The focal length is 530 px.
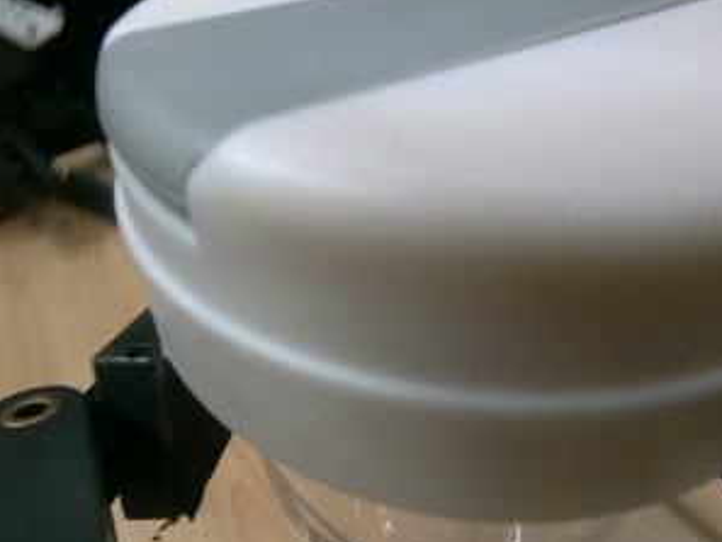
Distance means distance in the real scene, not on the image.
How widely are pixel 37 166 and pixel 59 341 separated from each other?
108 millimetres

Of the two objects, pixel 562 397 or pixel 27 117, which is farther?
pixel 27 117

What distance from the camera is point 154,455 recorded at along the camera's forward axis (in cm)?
7.6

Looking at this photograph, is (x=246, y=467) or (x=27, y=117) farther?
(x=27, y=117)

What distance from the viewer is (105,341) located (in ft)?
0.879

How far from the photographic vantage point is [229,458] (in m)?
0.205

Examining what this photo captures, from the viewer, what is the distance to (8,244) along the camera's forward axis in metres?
0.350

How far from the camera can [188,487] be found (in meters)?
0.079

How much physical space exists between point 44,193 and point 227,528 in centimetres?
23.0

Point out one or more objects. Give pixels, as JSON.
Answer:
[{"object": "lid", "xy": [514, 217]}]

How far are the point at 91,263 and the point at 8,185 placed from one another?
0.191ft

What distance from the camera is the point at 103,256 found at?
32.4 cm

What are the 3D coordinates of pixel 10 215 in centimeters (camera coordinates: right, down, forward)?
(-24.1, -3.9, 37.9)

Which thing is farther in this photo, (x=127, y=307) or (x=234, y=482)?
(x=127, y=307)

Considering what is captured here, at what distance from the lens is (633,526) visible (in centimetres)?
16.2

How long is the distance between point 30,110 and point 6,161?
0.076 m

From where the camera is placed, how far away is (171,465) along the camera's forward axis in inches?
2.98

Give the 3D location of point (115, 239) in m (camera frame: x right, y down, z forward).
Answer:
(-0.151, -0.020, 0.335)
